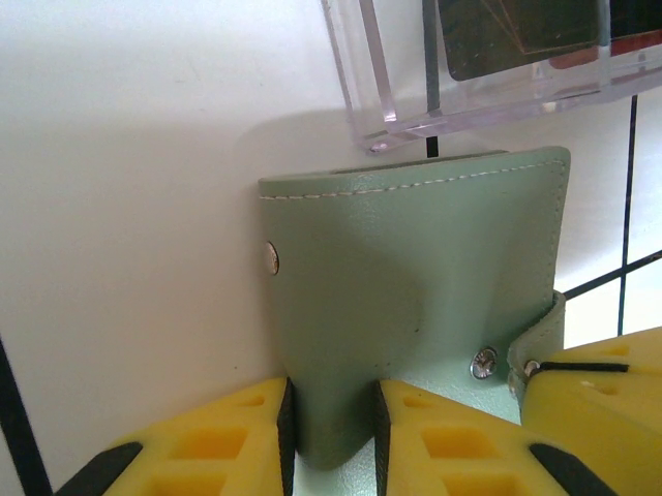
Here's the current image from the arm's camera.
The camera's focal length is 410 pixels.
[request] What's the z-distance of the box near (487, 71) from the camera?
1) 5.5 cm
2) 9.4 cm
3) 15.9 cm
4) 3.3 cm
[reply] 2)
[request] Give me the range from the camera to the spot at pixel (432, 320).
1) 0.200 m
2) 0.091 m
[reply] 2)
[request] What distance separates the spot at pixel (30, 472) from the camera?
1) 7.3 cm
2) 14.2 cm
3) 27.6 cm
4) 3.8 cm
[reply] 1)
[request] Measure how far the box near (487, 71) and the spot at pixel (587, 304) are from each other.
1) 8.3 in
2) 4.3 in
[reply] 2)
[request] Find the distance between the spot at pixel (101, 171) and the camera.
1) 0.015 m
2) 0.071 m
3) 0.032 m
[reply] 2)
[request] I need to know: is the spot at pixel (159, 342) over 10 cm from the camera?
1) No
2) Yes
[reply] 1)
